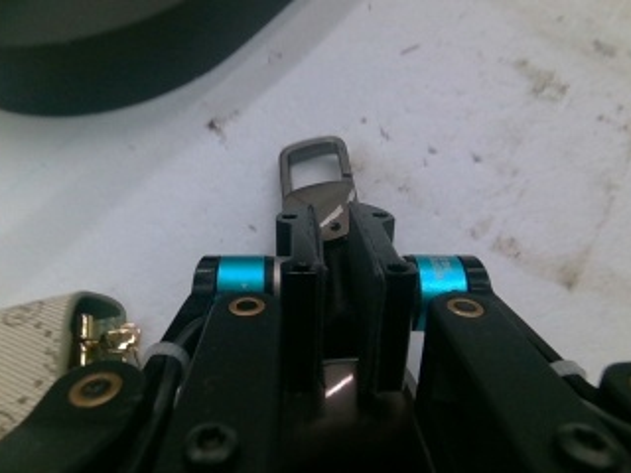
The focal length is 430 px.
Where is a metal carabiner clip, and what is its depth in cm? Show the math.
Location: (330, 196)
Endpoints: (283, 191), (354, 186)
Size in pixels = sqrt((354 - 283)^2 + (191 - 186)^2) = 71 px
True size: about 2.0 cm
Depth = focal length * true size / size in pixels = 430 * 2.0 / 71 = 12.1 cm
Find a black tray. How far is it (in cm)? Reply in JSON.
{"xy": [42, 56], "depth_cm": 13.3}
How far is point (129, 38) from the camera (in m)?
0.14
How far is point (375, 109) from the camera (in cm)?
15.1
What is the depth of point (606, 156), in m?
0.14
